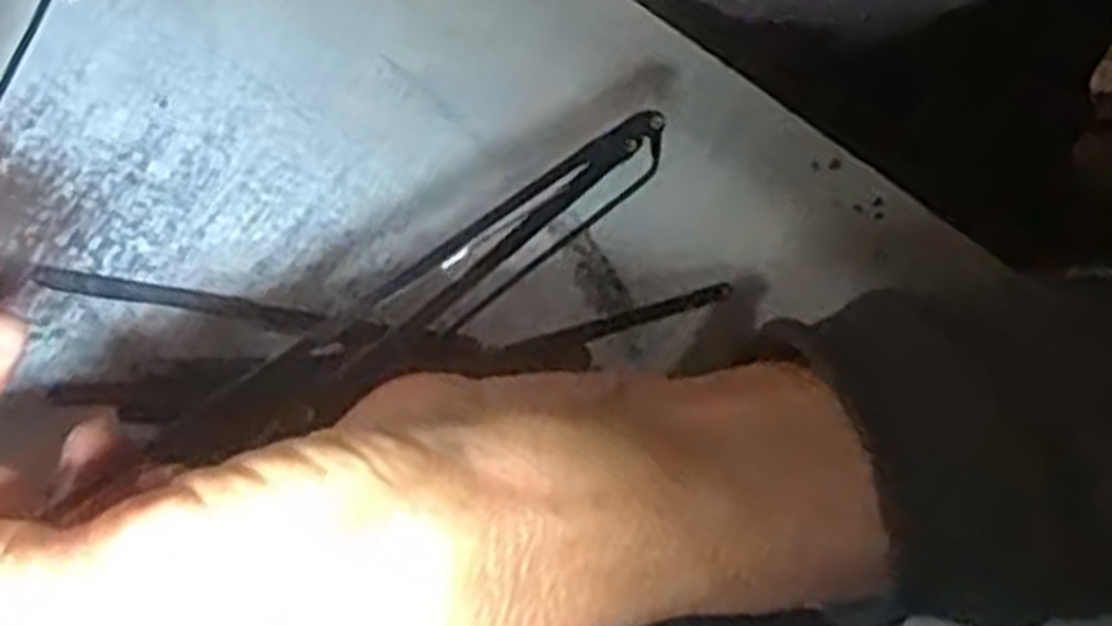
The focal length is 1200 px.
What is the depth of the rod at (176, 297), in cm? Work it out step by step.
Endpoints: (28, 272), (317, 325)
Actual size ≈ 6.6 cm
Size in pixels = √((317 - 28)² + (325 - 272)²) = 294 px
Distance = focal length × actual size / size in pixels = 1200 × 6.6 / 294 = 26.9 cm
